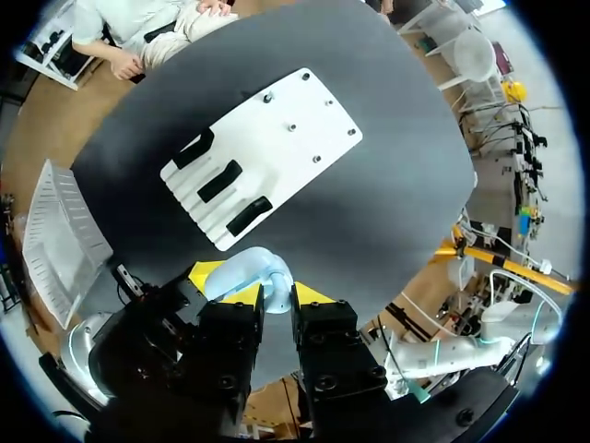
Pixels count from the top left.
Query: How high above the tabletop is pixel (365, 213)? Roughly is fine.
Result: 0 in
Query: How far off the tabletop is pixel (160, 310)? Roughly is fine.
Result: 7 in
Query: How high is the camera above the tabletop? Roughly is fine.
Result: 11 in
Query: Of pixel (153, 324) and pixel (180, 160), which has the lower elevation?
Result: pixel (180, 160)
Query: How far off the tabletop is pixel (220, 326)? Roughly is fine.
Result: 9 in
